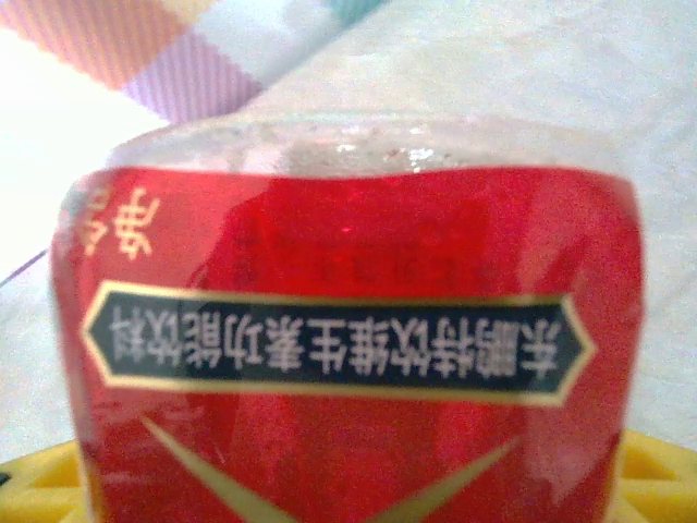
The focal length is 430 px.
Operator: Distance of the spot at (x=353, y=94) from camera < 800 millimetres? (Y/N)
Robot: Y
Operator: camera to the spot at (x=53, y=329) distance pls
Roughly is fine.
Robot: 47 centimetres
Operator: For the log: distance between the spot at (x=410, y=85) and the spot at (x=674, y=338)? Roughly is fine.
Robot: 22 centimetres
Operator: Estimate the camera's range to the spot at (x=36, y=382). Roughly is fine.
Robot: 47 centimetres
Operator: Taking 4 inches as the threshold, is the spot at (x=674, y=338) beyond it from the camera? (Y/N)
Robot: Y
